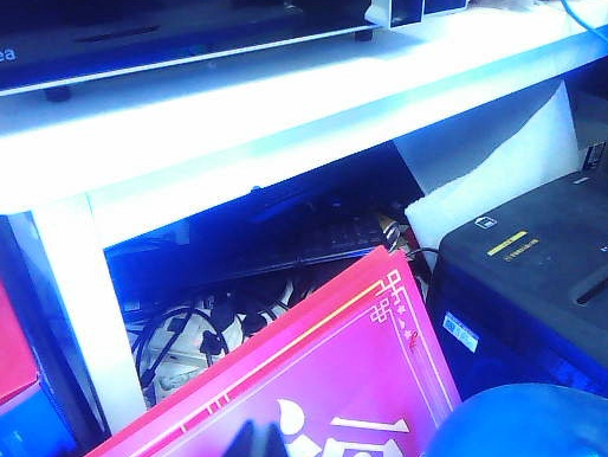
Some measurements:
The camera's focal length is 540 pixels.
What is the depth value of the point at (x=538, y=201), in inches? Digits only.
28
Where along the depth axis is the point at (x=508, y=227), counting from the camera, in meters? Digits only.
0.66
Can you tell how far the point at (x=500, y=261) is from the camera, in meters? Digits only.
0.61
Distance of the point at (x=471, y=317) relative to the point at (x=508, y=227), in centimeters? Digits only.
12
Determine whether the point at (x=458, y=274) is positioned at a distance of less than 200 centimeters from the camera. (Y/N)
Y
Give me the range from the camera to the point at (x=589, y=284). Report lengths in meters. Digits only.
0.57
